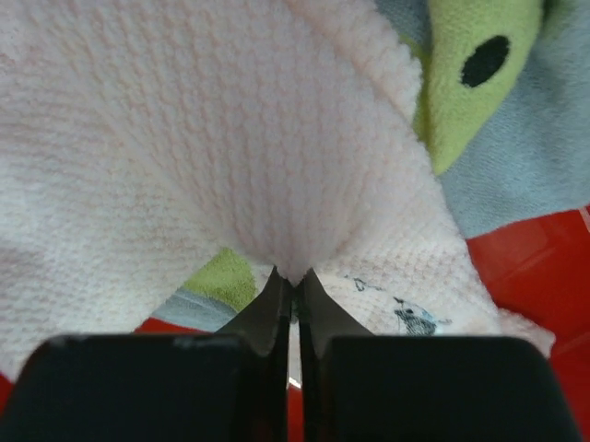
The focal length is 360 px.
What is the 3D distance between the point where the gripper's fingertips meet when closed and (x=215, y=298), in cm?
4.9

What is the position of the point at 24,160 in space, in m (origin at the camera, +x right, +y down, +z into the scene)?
(-0.093, -0.022, 0.121)

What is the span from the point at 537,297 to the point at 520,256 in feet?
0.122

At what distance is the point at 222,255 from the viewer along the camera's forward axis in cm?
15.9

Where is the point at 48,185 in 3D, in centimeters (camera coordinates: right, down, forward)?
(-8.8, -1.4, 12.6)

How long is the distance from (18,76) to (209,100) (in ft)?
0.200

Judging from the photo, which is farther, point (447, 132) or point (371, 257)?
point (371, 257)

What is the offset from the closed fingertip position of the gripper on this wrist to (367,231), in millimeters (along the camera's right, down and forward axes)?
(28, -17, -11)

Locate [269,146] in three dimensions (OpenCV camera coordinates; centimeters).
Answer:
(-1.0, -2.6, 11.9)

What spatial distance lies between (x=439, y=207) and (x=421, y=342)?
0.116 meters

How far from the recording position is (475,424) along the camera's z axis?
2.9 centimetres

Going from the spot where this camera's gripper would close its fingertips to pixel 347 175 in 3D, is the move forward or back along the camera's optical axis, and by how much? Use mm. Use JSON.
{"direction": "back", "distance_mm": 24}

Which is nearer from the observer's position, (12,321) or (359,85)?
(359,85)

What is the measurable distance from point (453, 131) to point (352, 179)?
37 mm

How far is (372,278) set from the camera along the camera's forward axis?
0.152 m

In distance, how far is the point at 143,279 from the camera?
0.148 meters

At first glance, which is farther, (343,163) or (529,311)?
(529,311)

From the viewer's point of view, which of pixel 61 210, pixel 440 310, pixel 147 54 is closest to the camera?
pixel 147 54

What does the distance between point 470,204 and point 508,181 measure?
0.017 m

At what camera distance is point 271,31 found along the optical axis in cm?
10.4

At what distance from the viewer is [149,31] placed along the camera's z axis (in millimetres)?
103

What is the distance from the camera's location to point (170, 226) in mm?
143

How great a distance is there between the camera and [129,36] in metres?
0.103

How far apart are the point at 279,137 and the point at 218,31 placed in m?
0.035

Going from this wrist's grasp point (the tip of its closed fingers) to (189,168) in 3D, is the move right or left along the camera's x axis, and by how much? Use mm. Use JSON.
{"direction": "left", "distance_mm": 36}

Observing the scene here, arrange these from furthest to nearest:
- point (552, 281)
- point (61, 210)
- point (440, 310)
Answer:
1. point (552, 281)
2. point (440, 310)
3. point (61, 210)

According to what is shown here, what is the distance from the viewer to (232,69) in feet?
0.353
